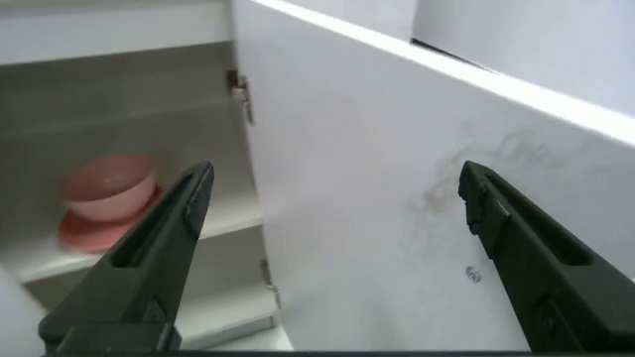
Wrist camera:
To fit around the pink bowl at (115, 173), the fingers should spread 14.2 centimetres.
The range from the camera to the pink bowl at (115, 173) is 58.4 centimetres.
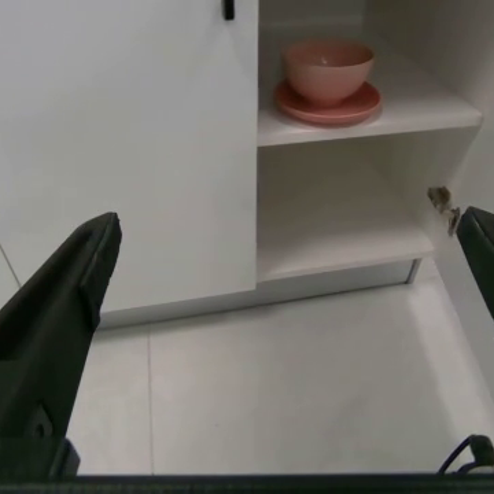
The range from the camera to the pink plate is 69.7 centimetres.
